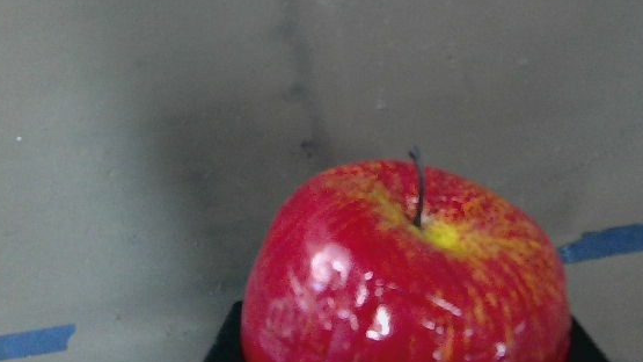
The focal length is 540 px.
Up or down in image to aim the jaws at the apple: up
